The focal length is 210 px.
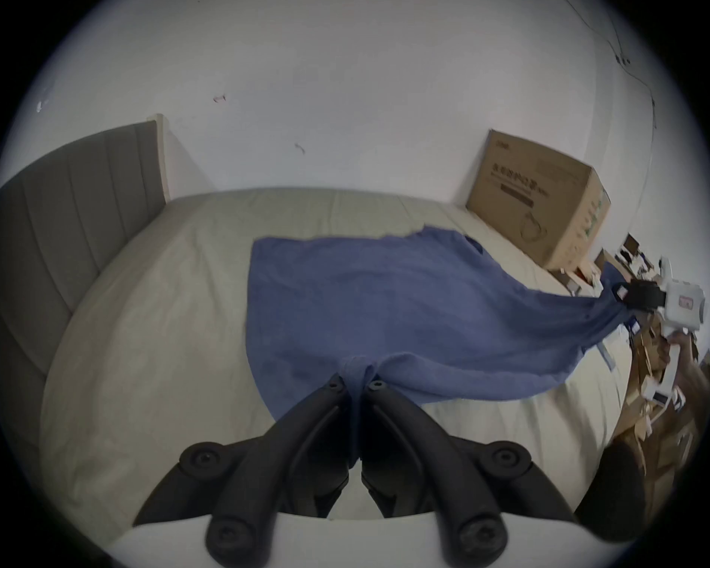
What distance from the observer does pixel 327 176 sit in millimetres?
814

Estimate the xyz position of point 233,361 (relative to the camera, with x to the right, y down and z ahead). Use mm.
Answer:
(-148, 95, 221)

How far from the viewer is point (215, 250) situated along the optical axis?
0.387 meters

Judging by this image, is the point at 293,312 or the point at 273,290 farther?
the point at 273,290

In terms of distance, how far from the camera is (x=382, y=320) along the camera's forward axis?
299 millimetres

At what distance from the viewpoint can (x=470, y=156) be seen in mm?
881

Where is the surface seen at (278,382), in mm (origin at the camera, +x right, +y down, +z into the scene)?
(-84, 108, 209)

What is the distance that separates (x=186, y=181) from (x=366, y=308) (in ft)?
2.978

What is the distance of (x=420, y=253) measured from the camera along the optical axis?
467mm

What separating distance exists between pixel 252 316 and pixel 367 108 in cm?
85.1

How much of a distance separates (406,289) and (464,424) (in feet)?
0.753

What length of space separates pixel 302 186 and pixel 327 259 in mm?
577

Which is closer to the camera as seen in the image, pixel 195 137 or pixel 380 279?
pixel 380 279

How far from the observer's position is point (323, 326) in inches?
10.86

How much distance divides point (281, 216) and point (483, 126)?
1093 millimetres

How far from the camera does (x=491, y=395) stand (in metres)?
0.221

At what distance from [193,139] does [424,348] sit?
1.003 metres

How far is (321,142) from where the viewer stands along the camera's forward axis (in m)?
0.715

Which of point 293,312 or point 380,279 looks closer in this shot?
point 293,312

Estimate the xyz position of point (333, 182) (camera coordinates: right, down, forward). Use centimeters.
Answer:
(-9.1, -43.0, 83.8)

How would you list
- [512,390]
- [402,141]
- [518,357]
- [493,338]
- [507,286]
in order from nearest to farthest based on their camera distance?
[512,390] → [518,357] → [493,338] → [507,286] → [402,141]

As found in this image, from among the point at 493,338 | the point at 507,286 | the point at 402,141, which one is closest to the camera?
the point at 493,338

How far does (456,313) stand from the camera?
335 mm
